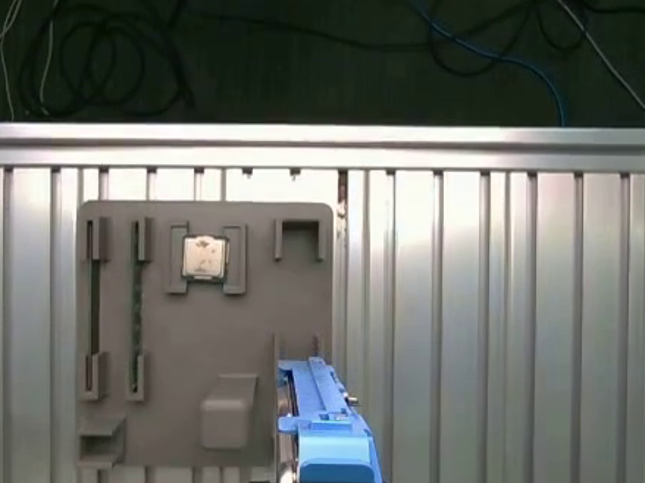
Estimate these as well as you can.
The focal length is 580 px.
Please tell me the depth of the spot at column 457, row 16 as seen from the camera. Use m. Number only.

1.39

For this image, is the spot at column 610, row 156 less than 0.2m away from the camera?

No.

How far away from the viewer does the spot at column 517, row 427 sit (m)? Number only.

0.49

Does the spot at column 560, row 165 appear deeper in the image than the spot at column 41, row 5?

No.

